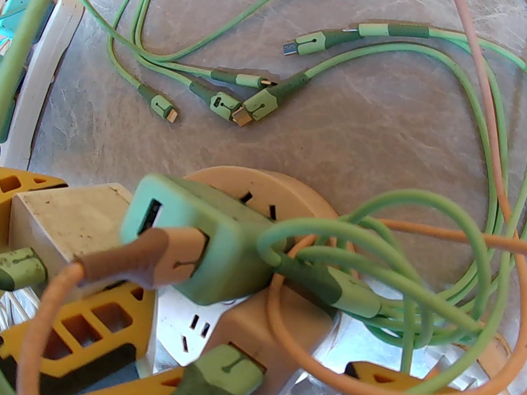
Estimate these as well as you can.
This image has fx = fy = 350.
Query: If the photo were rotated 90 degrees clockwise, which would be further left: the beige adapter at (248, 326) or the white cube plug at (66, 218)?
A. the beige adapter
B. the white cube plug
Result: A
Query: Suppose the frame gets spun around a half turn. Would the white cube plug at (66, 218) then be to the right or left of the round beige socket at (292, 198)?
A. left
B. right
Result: B
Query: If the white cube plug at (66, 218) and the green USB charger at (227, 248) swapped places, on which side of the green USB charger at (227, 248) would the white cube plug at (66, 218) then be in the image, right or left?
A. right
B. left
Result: A
